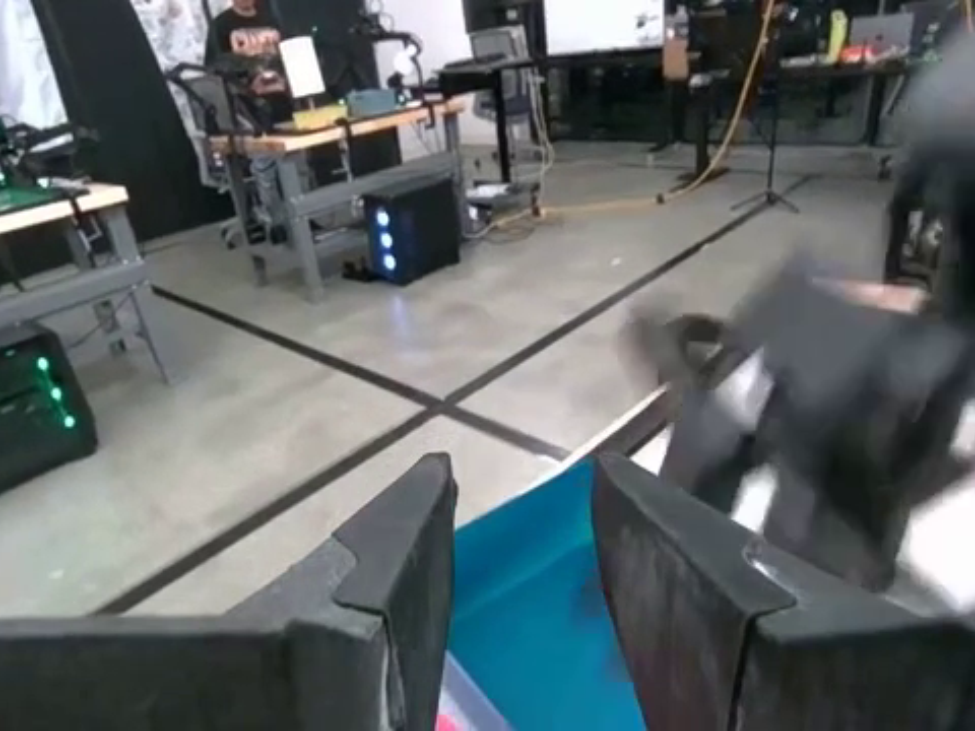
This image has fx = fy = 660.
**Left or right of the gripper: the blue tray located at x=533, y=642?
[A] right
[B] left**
[A] right

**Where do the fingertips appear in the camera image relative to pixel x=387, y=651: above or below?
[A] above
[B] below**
[A] above

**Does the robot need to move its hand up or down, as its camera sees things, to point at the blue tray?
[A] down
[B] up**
[A] down

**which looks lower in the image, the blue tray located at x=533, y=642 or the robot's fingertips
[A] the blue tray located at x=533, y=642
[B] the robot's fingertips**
[A] the blue tray located at x=533, y=642

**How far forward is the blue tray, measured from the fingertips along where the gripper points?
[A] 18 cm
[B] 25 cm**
[B] 25 cm

